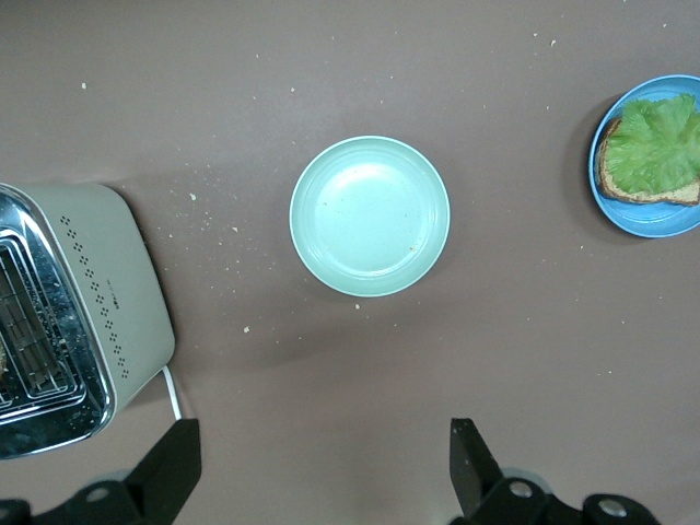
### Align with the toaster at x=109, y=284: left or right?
left

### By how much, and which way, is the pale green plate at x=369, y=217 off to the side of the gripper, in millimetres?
right 30 millimetres

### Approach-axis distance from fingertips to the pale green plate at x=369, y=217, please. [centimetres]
38.6 centimetres

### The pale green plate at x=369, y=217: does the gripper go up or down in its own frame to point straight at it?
up

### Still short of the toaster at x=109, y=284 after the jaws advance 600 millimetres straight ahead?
nope

